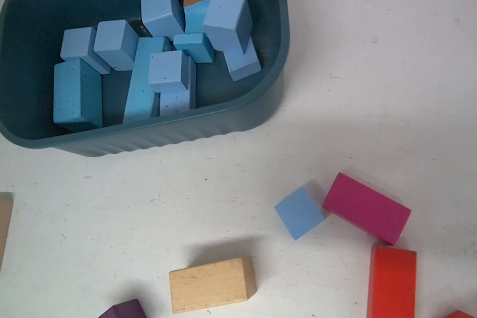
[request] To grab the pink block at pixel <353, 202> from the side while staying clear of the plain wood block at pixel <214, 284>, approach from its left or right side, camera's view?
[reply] Right.
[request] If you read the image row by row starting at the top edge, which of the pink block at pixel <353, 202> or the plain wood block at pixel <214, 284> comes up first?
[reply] The pink block.
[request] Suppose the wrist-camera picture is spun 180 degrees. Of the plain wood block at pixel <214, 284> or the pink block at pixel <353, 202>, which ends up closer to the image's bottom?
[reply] The pink block.
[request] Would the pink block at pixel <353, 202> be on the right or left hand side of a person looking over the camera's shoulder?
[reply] Right.
